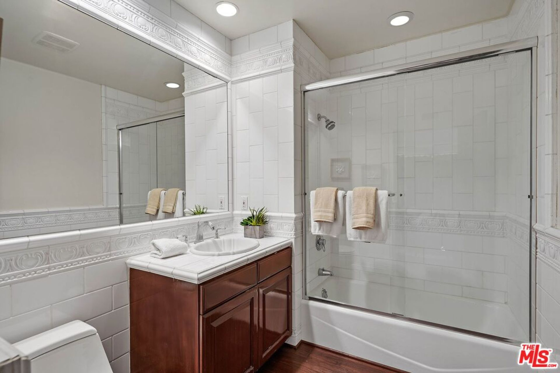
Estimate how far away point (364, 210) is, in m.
1.887
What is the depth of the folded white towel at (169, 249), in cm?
158.7
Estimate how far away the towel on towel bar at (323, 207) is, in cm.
202.1
